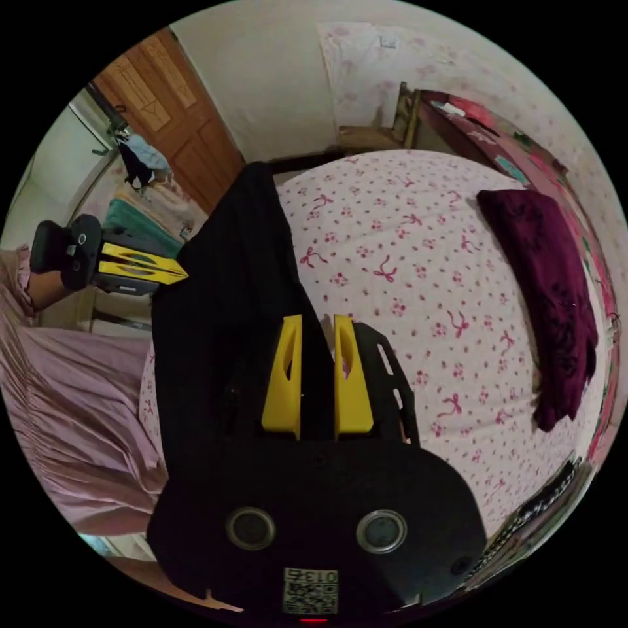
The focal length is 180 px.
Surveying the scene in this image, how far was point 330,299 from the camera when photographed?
0.257m

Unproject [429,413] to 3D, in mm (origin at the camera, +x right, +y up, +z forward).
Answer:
(157, -126, 201)

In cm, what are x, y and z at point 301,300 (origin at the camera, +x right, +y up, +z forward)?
(-1.5, 2.5, 24.9)

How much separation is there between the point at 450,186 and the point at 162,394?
0.711 m

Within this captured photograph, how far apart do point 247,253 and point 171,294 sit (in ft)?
0.572

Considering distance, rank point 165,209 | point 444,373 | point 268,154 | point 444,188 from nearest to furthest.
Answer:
1. point 444,373
2. point 444,188
3. point 165,209
4. point 268,154

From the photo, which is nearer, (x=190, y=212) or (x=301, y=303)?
(x=301, y=303)

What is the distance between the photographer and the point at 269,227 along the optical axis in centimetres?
26.5

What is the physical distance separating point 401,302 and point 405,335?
46 millimetres

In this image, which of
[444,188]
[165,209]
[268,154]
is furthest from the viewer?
[268,154]

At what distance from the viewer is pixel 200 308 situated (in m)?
0.272

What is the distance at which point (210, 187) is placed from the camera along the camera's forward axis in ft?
3.572

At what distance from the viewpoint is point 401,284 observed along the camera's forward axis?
9.61 inches

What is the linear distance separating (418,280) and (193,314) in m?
0.356

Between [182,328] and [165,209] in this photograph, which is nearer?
[182,328]

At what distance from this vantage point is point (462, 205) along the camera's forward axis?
0.828 feet

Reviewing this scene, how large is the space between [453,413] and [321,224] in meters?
0.355

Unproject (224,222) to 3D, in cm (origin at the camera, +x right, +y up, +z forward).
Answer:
(-15.6, 17.2, 28.3)

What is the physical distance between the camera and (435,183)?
0.273 m

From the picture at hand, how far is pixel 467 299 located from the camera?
221 mm

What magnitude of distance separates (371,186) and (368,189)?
1.3cm

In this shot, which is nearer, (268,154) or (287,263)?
(287,263)

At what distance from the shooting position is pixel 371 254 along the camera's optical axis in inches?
10.30
